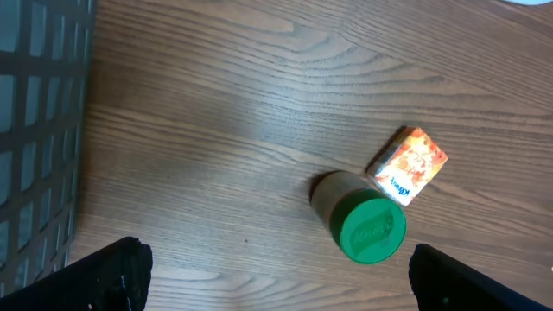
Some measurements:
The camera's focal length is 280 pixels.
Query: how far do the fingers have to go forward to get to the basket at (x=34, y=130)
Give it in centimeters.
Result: Looks like 7.4 centimeters.
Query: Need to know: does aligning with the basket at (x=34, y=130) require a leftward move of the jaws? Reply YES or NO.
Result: YES
